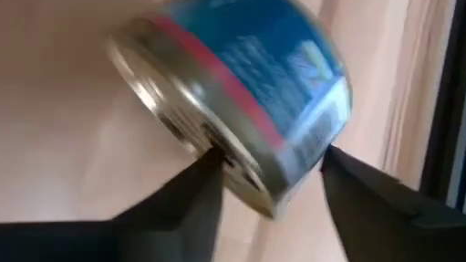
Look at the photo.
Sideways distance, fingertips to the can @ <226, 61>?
1.7 centimeters to the left
